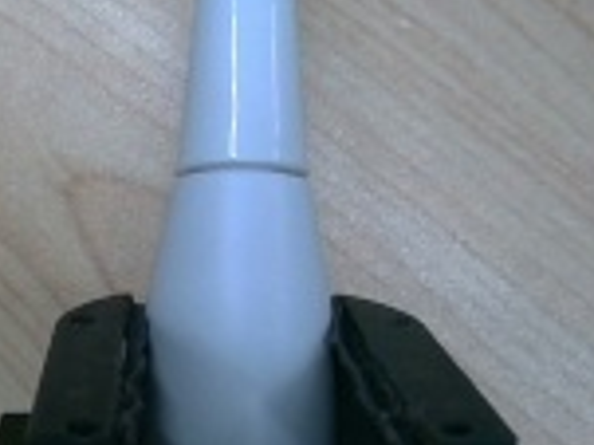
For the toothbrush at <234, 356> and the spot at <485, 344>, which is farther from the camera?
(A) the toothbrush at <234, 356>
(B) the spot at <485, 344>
(B)
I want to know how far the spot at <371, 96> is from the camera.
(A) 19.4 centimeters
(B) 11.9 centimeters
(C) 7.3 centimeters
(B)
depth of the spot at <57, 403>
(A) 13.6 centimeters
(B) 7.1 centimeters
(B)
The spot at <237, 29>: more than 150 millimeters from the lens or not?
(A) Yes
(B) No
(B)
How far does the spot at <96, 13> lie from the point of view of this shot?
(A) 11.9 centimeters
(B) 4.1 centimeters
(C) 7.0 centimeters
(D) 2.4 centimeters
(A)
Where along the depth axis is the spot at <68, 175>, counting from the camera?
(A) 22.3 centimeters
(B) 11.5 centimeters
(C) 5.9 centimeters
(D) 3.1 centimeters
(B)
